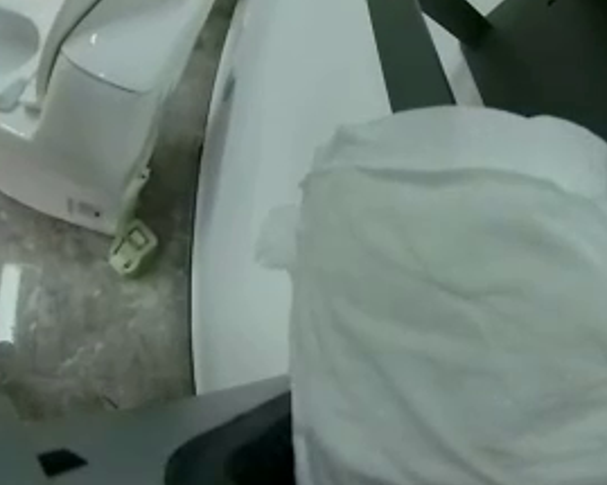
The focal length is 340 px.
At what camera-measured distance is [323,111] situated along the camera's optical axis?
0.349m

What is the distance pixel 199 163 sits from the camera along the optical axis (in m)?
1.185

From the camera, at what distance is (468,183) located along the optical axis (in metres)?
0.065

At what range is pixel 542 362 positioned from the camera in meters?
0.056

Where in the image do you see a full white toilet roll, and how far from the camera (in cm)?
(479, 377), 6.3 cm

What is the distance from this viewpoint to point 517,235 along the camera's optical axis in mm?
59

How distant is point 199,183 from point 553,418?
3.684 feet

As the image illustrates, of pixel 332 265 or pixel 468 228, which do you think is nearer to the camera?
pixel 468 228

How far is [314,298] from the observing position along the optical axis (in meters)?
0.091

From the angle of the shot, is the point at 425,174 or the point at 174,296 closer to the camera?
the point at 425,174

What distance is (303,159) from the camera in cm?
37.8

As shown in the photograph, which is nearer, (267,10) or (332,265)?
(332,265)

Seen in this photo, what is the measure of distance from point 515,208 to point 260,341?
42.9 centimetres

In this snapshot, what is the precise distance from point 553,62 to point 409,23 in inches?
2.94

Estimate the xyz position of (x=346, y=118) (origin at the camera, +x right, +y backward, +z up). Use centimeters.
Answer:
(3.3, -30.0, 11.0)

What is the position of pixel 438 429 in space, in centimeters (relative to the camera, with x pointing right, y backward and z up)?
(2.5, -6.6, -4.1)

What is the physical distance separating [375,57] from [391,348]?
0.884 feet

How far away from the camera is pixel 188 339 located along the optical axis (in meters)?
0.986
